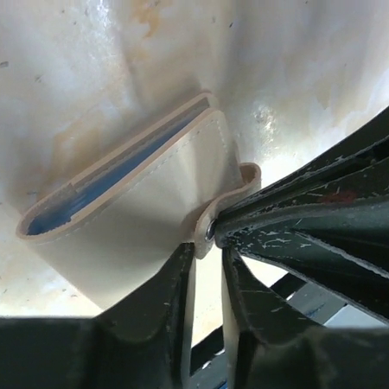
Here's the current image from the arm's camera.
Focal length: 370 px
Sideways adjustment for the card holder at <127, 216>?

25 millimeters to the left

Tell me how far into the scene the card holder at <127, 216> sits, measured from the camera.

120 millimeters

